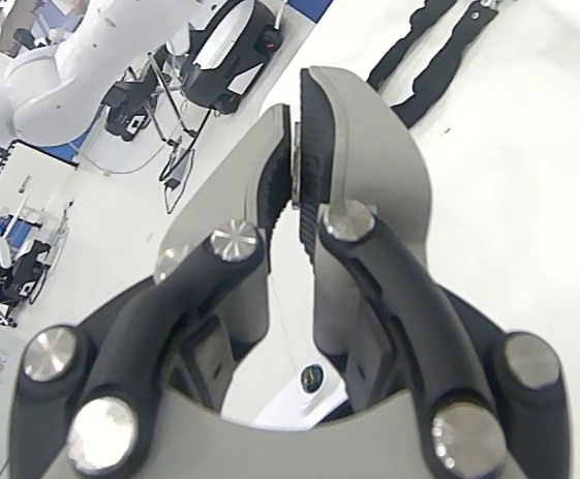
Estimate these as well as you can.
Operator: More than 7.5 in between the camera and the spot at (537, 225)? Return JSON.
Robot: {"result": true}
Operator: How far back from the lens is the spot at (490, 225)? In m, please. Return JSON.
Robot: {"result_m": 0.418}
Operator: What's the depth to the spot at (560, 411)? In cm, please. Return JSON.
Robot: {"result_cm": 7.1}
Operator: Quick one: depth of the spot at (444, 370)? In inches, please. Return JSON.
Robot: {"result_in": 2.8}
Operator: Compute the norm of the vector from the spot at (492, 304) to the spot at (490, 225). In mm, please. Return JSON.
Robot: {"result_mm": 65}
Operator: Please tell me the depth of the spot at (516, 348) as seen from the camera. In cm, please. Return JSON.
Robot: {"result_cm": 7.6}
